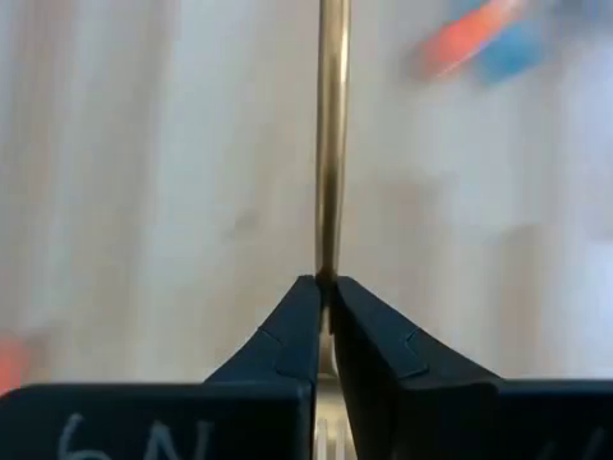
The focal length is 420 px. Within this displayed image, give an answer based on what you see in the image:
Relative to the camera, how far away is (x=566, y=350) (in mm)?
197

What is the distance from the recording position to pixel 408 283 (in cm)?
19.1

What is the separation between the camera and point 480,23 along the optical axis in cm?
20.4

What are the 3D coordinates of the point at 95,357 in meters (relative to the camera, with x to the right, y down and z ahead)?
(-0.088, 0.053, 0.171)

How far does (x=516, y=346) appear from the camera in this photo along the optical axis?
19.4 centimetres

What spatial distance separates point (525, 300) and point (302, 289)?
0.477 feet

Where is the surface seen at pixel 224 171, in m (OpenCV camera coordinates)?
(-0.037, -0.026, 0.186)

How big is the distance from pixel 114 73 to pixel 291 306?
0.507ft

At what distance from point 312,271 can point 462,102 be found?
0.362 ft

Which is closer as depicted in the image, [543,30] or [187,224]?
[187,224]

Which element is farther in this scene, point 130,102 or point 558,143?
point 558,143

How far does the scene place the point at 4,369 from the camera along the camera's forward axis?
16.6 cm

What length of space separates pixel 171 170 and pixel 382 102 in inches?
4.05

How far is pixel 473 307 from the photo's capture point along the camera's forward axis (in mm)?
194

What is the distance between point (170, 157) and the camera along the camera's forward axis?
0.18m

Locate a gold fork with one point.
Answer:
(331,142)

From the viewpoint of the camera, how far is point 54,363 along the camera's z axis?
0.17 meters

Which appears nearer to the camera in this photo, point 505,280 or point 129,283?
point 129,283
